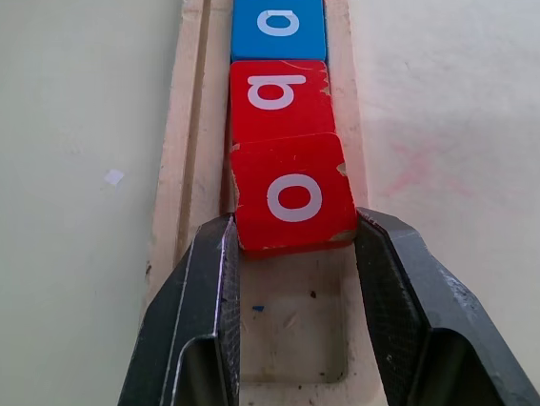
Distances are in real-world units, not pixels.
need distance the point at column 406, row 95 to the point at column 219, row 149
~6.8 centimeters
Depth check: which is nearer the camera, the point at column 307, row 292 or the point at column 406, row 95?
the point at column 307, row 292
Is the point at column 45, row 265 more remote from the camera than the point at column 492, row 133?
no
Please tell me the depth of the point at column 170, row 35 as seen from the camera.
~13.7 centimeters
